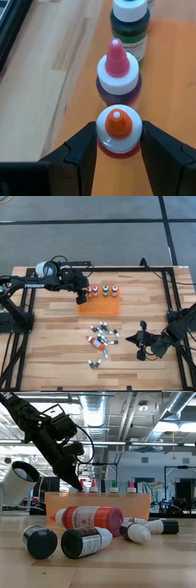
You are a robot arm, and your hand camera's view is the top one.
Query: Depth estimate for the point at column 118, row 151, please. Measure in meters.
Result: approximately 0.096 metres
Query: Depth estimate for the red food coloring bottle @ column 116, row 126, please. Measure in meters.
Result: approximately 0.091 metres
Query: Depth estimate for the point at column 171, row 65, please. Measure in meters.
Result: approximately 0.209 metres
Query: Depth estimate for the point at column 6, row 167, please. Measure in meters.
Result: approximately 0.035 metres
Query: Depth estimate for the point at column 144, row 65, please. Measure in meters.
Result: approximately 0.214 metres
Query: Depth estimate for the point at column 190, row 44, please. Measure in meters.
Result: approximately 0.215 metres
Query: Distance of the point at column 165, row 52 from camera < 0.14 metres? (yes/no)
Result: no
